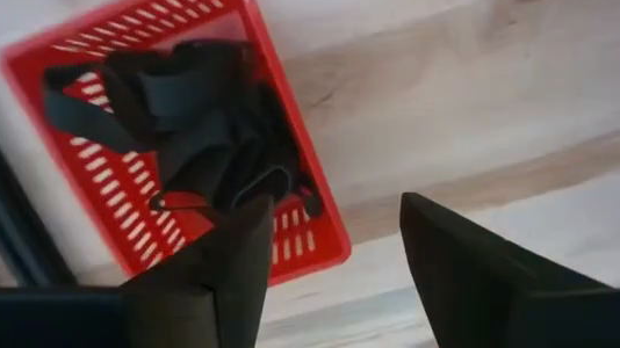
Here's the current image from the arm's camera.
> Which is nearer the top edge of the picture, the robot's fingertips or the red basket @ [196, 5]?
the red basket @ [196, 5]
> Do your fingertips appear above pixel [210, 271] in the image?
yes
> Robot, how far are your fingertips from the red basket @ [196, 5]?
~130 mm
